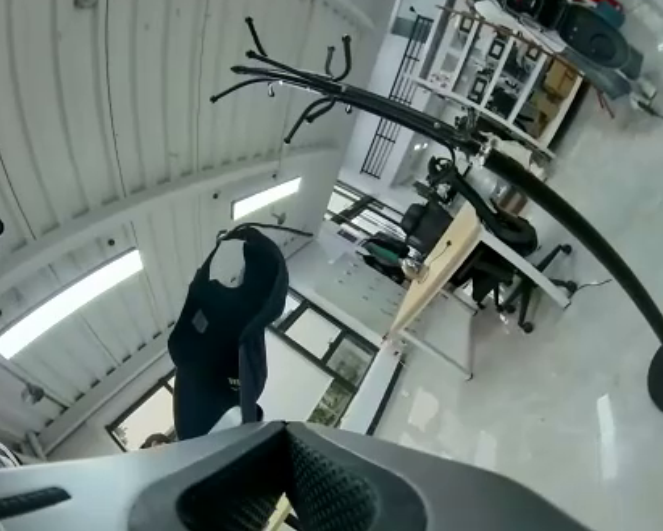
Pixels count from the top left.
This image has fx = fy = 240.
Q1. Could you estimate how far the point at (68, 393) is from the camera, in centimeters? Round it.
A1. around 139 centimeters

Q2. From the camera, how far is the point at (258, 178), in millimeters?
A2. around 2854 millimeters

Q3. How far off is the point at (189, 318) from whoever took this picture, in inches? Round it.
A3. around 11 inches

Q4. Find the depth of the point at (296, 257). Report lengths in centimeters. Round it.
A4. around 466 centimeters

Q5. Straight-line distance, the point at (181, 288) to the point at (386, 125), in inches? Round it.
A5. around 274 inches

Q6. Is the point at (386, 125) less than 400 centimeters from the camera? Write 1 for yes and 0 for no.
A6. 0

